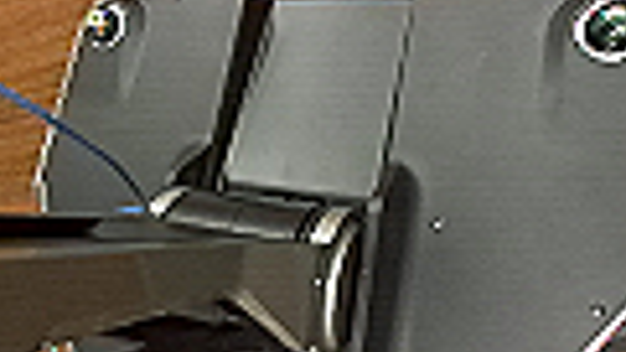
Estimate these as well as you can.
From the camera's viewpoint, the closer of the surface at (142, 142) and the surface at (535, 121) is the surface at (535, 121).
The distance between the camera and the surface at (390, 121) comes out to 17.7in.
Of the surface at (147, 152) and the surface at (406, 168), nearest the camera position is the surface at (406, 168).
